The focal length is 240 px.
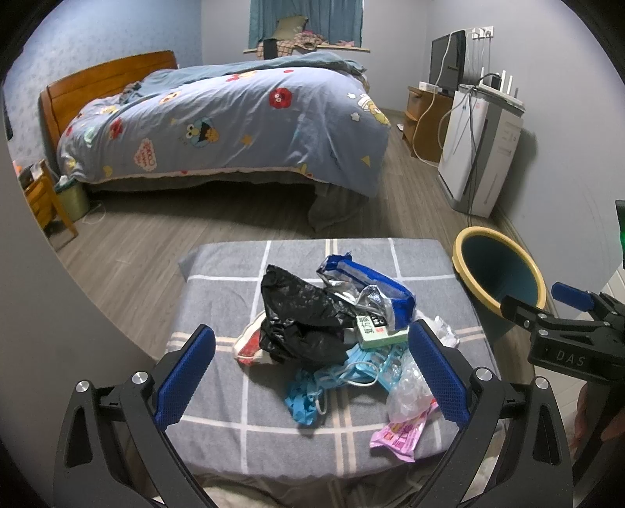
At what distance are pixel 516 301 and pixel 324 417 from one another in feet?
0.81

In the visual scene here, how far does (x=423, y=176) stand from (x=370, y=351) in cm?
128.2

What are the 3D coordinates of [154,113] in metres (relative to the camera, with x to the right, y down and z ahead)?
(-0.662, -0.601, 0.700)

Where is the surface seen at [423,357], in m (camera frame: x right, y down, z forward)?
(0.049, 0.045, 0.093)

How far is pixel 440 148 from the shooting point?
1354mm

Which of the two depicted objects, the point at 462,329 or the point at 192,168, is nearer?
the point at 462,329

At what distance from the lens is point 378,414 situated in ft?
0.82

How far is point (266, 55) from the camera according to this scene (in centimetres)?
222.6

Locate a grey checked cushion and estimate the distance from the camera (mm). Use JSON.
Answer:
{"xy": [219, 297], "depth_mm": 376}

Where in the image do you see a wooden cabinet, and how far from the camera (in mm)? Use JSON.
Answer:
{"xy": [426, 117], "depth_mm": 1249}

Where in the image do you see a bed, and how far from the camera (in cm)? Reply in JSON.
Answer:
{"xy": [234, 125], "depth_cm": 69.3}

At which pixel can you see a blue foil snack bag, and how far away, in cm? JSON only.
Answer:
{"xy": [371, 285], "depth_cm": 31.7}

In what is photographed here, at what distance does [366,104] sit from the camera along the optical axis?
0.61m

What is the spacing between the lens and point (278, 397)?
0.27 metres

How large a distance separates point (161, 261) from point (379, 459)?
0.85 metres

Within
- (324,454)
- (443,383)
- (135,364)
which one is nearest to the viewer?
(443,383)

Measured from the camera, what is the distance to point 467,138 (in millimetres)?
826

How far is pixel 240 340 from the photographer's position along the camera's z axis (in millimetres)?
308

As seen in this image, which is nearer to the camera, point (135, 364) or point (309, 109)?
point (135, 364)

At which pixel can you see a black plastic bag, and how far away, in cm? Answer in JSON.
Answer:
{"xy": [301, 317], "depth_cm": 26.8}

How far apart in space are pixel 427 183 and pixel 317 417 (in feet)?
4.28

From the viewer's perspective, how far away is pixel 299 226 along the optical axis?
88.2 centimetres

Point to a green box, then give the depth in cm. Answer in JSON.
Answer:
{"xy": [375, 332], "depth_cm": 28.7}
